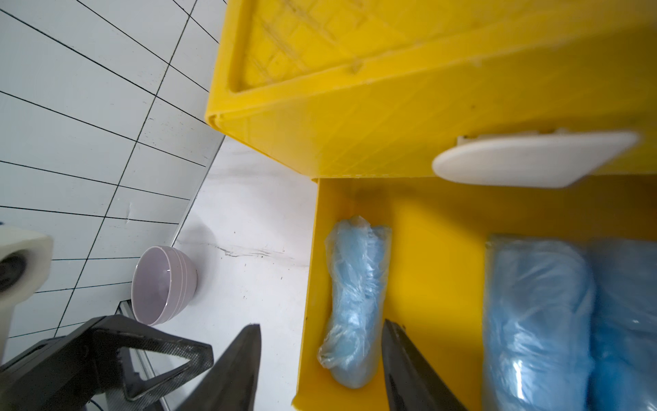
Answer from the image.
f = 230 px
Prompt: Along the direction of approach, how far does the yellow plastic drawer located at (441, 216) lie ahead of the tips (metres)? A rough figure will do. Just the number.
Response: 0.09

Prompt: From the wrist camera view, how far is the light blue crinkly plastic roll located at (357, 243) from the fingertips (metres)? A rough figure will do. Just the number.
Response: 0.07

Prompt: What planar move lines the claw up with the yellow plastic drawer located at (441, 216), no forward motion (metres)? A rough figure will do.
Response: right: 0.09, up: 0.00

